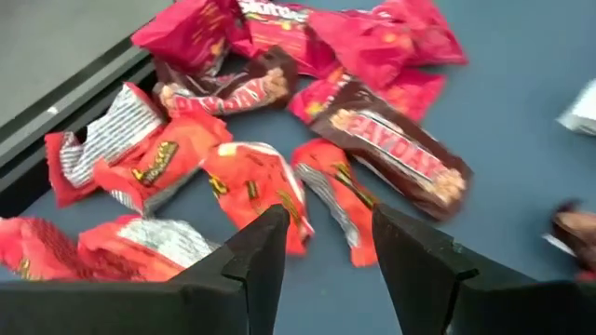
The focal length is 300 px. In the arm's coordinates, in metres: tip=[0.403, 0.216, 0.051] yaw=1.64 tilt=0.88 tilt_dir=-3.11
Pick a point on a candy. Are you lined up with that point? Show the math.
Candy: at (319, 159)
Going straight down, the gripper lands at: (317, 258)
Gap right in the image: about 0.001 m
Gap up in the image: about 0.048 m
Image right, in the arm's axes = (cos(yaw), sin(yaw)) = (cos(1.64), sin(1.64)) = (-0.069, 0.998)
Image up, in the arm's axes = (-sin(yaw), cos(yaw)) = (-0.998, -0.069)
Move = gap right * image right + gap up * image up = 0.001 * (-0.069, 0.998) + 0.048 * (-0.998, -0.069) = (-0.048, -0.002) m
Target = tip + move = (0.403, 0.216) + (-0.048, -0.002) = (0.355, 0.214) m
Distance to move = sqrt((-0.048)^2 + (-0.002)^2) = 0.048 m
Lined up (within 0.02 m)? 0.048 >= 0.02, so no
